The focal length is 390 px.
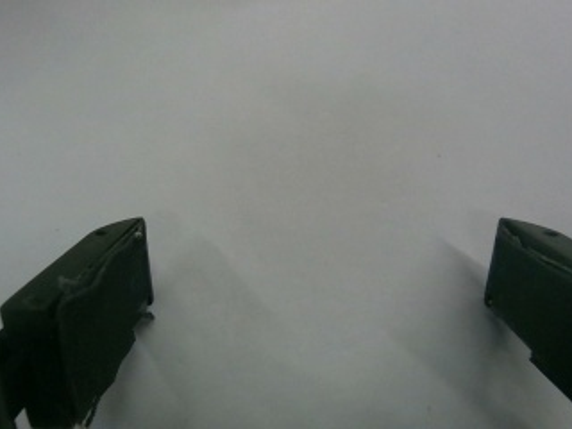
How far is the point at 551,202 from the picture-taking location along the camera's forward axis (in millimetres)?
120

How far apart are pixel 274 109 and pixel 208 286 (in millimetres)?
65

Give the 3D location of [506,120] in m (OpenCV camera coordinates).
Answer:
(0.077, -0.033, 0.135)

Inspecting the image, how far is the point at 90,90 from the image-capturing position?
13.8cm

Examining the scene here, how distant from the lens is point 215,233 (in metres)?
0.113

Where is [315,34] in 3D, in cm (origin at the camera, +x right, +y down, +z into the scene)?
(1.2, -7.1, 15.3)

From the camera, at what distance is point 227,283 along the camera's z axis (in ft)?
0.353

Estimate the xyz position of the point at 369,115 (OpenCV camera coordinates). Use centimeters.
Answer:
(2.9, -3.4, 13.5)

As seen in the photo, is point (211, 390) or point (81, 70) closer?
point (211, 390)

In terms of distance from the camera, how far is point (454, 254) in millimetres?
112

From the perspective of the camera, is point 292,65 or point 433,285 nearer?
point 433,285

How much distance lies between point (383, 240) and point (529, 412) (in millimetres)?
52

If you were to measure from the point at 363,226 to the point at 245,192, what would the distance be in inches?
1.46

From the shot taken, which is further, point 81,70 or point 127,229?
point 81,70

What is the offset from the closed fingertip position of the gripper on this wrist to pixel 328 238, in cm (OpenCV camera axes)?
(0.4, 0.1, 0.1)

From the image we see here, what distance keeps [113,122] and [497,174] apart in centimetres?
12.8

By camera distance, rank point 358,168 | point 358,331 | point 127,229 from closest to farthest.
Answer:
point 127,229 < point 358,331 < point 358,168

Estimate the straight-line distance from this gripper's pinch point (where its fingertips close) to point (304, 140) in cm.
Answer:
3.6

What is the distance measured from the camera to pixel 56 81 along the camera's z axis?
0.140 metres

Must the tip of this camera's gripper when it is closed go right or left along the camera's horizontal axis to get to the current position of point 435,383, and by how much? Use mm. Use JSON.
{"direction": "right", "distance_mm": 29}

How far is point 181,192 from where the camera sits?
12.0 centimetres

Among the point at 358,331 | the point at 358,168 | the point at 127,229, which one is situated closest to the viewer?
the point at 127,229

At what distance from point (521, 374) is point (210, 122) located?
0.374 ft

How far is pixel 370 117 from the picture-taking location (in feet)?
0.441

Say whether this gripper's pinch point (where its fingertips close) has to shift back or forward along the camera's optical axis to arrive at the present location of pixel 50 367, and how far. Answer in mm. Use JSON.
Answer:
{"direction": "back", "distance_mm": 54}

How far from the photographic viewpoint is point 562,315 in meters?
0.067

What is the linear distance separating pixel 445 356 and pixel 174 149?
0.331 feet
